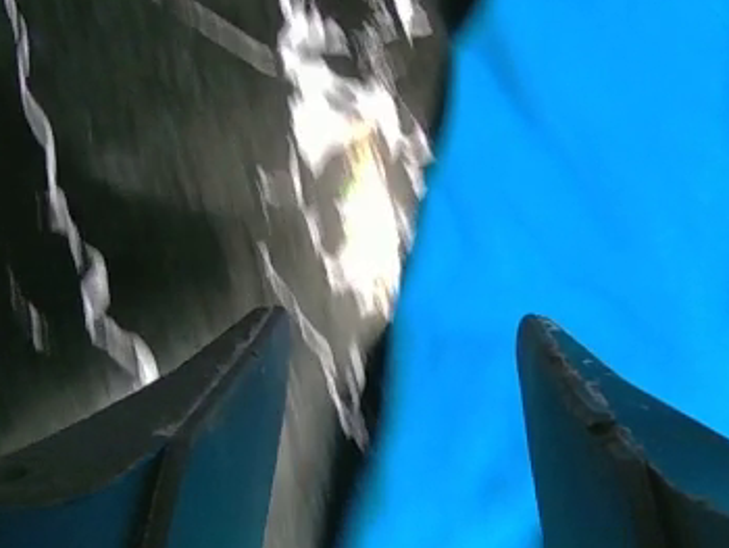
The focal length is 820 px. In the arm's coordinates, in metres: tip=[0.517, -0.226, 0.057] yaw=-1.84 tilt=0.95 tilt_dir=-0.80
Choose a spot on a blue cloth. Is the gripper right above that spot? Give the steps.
Blue cloth: at (630, 186)
Where the gripper would land: (295, 304)
Error right in the image ≈ 0.107 m
Error up in the image ≈ 0.026 m
Image right, in the arm's axes = (cos(yaw), sin(yaw)) = (cos(-1.84), sin(-1.84)) = (-0.266, -0.964)
Image up, in the arm's axes = (-sin(yaw), cos(yaw)) = (0.964, -0.266)
Move = error right × image right + error up × image up = 0.107 × (-0.266, -0.964) + 0.026 × (0.964, -0.266) = (-0.003, -0.110) m
Goal = tip + move = (0.517, -0.226) + (-0.003, -0.110) = (0.514, -0.336) m
Length of the move = √((-0.003)² + (-0.110)²) = 0.110 m
Lined up (within 0.02 m)? 0.110 ≥ 0.02, so no
